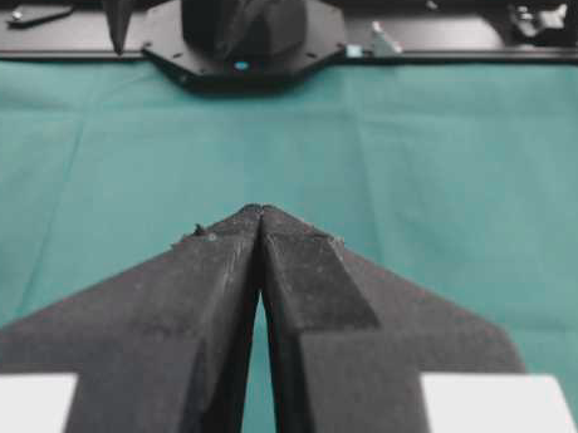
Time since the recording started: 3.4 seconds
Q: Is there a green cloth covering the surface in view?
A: Yes, a green cloth covers the surface.
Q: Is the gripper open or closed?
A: The gripper is closed, with its two fingers meeting at the tips.
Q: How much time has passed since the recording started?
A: 3.4 seconds have passed since the recording started.
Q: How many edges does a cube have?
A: A cube has 12 edges.
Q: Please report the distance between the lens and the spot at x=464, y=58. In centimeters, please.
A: 73.4 cm
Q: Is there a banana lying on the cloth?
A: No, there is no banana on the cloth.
